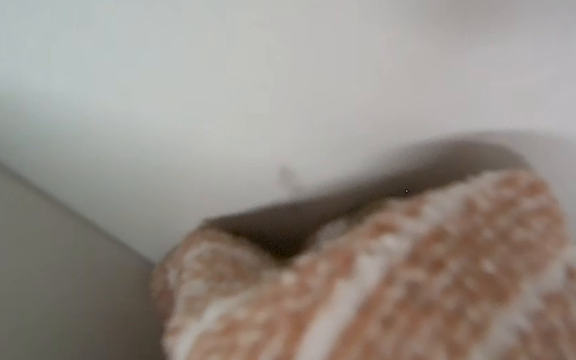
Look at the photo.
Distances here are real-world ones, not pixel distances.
Estimate the distance that separates the spot at <384, 119> and the spot at <52, 129>. 4.6 centimetres
Can you tell how far the spot at <27, 116> is from the camera? 7.0 centimetres
What's the straight distance from the spot at <172, 106> over to the spot at <169, 134>? 0.7 centimetres
Depth reading at the spot at <130, 190>? 8.5 centimetres
camera to the spot at <172, 106> distance pls 6.4 centimetres
the depth at the spot at <52, 129>? 7.2 centimetres
Could you estimate how far the spot at <38, 164> is from the camera? 8.1 centimetres
how far away is the spot at <384, 119> from the camera in this shot 6.1 centimetres
